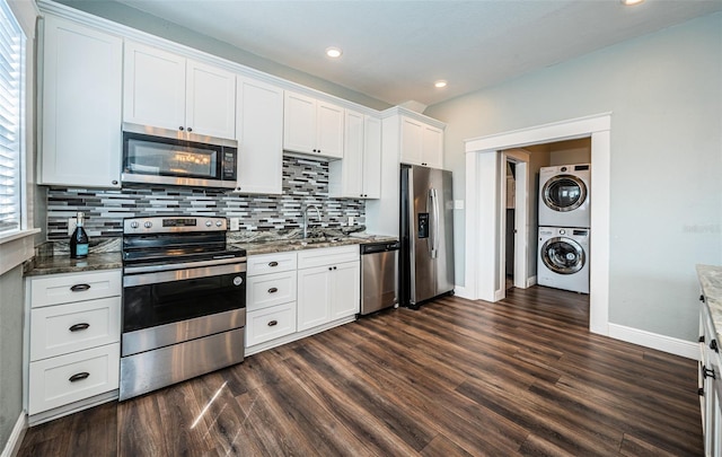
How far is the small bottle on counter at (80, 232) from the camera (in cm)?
198.9
